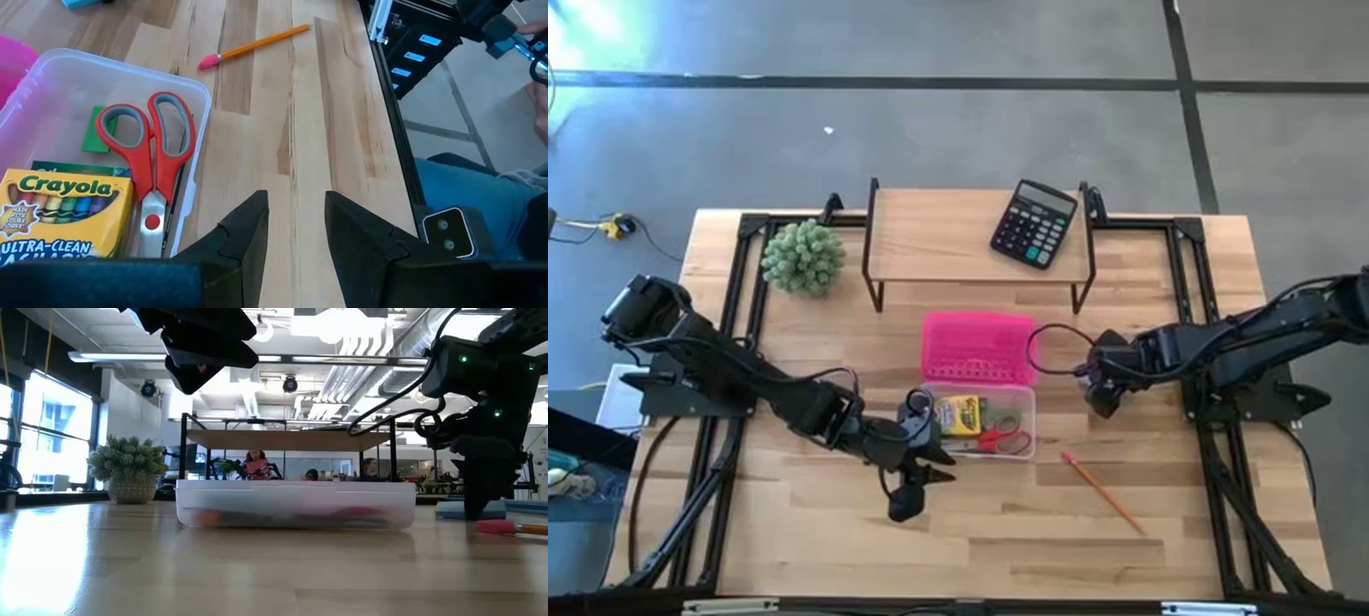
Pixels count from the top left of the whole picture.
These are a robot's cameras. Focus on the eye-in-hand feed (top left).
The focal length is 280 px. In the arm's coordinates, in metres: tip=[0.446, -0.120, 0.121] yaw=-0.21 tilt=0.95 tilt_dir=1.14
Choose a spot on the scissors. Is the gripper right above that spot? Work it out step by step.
Scissors: at (166, 175)
Going straight down, the gripper lands at: (241, 267)
Offset right in the image ≈ -0.065 m
Offset up in the image ≈ 0.058 m
Image right, in the arm's axes = (cos(yaw), sin(yaw)) = (cos(-0.21), sin(-0.21)) = (0.978, -0.208)
Image up, in the arm's axes = (-sin(yaw), cos(yaw)) = (0.208, 0.978)
Move = offset right × image right + offset up × image up = -0.065 × (0.978, -0.208) + 0.058 × (0.208, 0.978) = (-0.052, 0.070) m
Target = tip + move = (0.446, -0.120) + (-0.052, 0.070) = (0.394, -0.050) m
Length of the move = √((-0.052)² + 0.070²) = 0.087 m
Lined up (within 0.02 m)? 0.087 ≥ 0.02, so no
